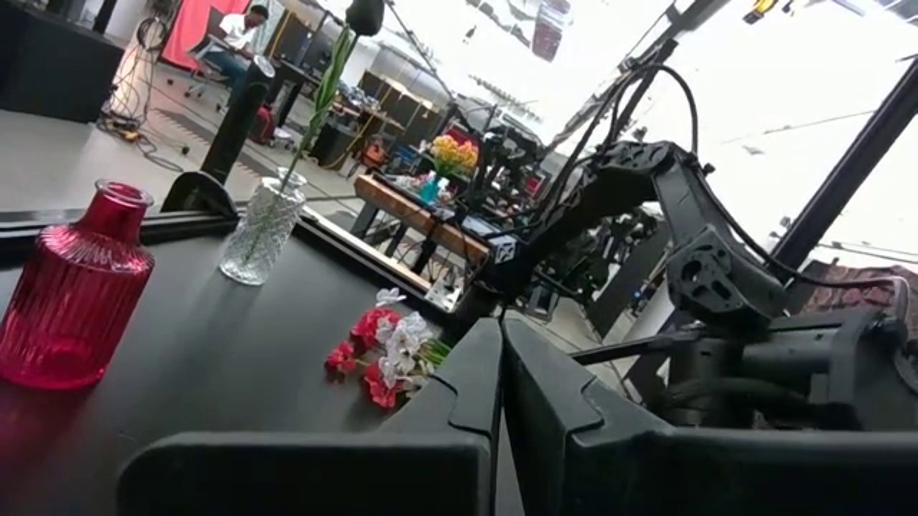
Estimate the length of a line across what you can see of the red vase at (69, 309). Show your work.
Physical span ≈ 13.4 cm
Edges: (34, 386), (126, 185)
Span in pixels = √((126 - 34)² + (386 - 185)²) = 221 px
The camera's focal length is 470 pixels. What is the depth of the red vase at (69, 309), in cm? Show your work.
Distance from the camera = focal length · physical span / span in pixels = 470 · 13.4 / 221 = 28.5 cm
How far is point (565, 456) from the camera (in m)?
0.061
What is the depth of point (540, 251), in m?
0.690
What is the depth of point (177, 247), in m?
0.538
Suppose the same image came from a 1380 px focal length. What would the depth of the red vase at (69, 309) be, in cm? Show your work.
Distance from the camera = focal length · physical span / span in pixels = 1380 · 13.4 / 221 = 83.7 cm
